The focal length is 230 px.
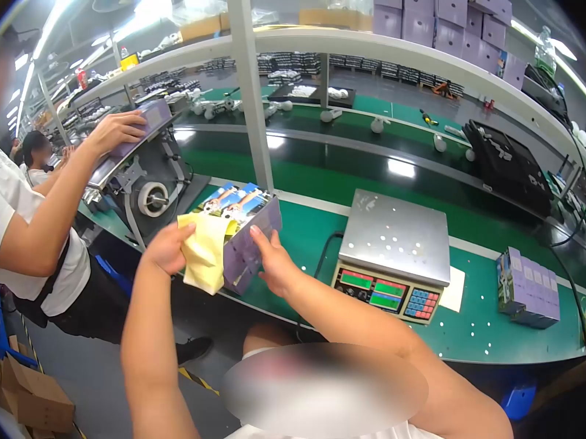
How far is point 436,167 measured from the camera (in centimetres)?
84.9

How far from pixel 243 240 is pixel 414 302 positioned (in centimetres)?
39.4

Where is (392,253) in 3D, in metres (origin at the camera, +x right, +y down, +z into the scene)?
(0.218, 0.071, 0.456)

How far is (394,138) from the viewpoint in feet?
3.25

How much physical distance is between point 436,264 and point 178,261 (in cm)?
54.3

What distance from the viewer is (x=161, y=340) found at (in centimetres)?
28.1

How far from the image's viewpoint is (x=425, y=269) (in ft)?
1.39

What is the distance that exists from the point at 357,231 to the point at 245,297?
30.4 cm

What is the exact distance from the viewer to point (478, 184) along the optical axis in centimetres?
72.6

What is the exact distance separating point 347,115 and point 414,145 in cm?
38.2

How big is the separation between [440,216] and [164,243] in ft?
2.12

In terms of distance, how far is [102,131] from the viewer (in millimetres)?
328

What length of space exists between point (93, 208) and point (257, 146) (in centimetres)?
79.7

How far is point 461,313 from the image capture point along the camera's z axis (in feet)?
1.38

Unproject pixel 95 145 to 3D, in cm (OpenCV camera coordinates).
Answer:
(-42.8, -17.1, 33.1)

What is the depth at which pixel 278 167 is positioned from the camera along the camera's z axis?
1419mm

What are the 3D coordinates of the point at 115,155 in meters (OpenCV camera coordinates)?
(-0.433, -0.164, 0.411)

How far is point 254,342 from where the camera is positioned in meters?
0.64
